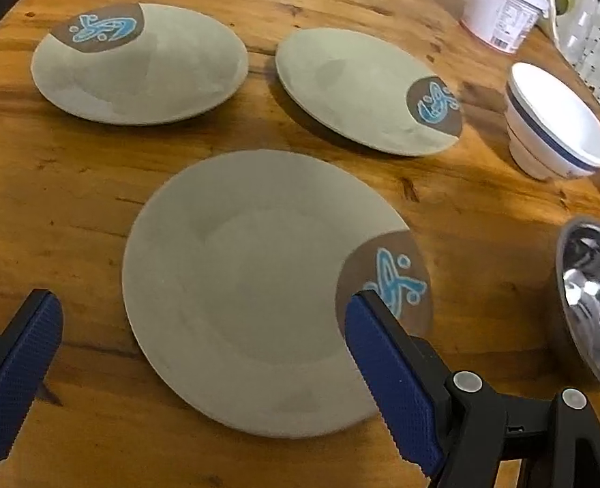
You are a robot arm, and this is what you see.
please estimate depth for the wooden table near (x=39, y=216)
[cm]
approx. 18.2 cm

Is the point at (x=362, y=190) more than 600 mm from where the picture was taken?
no

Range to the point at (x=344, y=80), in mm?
approx. 300 mm

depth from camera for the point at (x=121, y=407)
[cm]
approx. 15.1 cm

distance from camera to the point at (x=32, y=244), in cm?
approx. 17.4 cm

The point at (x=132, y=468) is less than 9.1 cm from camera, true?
no

